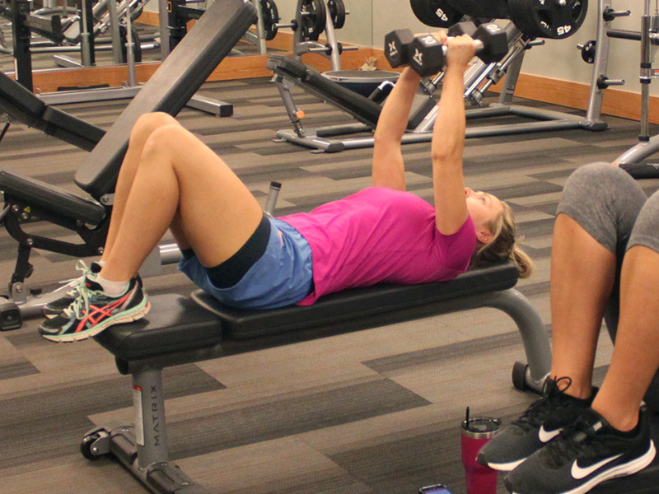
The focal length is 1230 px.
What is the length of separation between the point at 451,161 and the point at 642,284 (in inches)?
29.9

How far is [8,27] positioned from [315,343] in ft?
19.9

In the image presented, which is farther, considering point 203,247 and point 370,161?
point 370,161

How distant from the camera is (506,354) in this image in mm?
2826

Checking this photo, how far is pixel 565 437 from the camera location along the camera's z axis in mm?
1518

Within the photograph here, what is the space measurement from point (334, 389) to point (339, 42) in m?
5.87

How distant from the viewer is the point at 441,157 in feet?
7.08

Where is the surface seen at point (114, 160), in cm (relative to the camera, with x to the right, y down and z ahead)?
(-55, -23, 325)

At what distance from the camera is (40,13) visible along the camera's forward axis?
25.2ft

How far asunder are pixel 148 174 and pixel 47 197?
910mm

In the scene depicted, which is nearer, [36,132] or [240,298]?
[240,298]

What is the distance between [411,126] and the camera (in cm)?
556

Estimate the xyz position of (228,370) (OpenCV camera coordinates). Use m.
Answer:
(-0.23, 0.28, 2.81)

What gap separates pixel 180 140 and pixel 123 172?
0.26 meters

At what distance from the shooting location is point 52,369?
2841mm

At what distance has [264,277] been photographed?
2090 mm

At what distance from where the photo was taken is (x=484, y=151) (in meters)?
5.35

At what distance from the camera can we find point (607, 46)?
567 cm

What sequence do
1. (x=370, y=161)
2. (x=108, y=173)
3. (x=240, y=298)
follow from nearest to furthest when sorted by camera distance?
(x=240, y=298) → (x=108, y=173) → (x=370, y=161)

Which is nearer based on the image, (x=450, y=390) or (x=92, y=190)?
(x=450, y=390)

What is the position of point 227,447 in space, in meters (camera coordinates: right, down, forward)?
(-0.19, 0.38, 2.38)

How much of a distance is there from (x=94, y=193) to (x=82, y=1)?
4.22 meters

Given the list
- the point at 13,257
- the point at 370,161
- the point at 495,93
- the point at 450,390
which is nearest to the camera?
the point at 450,390
